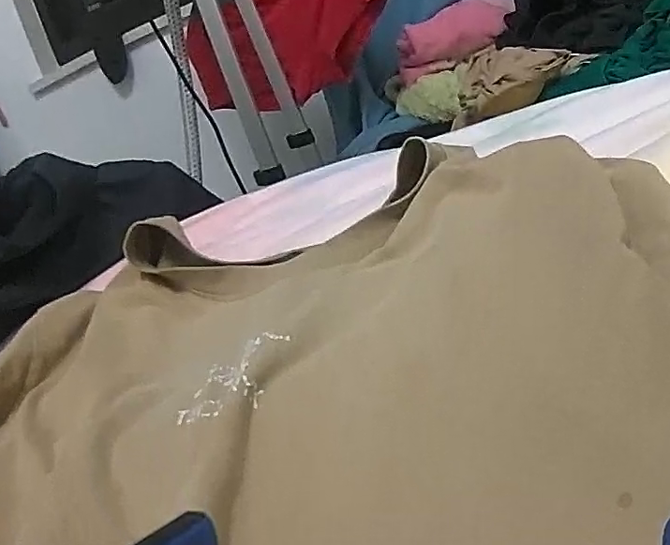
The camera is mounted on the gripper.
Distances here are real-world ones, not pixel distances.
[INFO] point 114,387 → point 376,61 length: 125.0 cm
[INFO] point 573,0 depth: 126.5 cm
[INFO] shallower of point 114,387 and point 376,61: Point 114,387
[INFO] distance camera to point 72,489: 31.8 cm
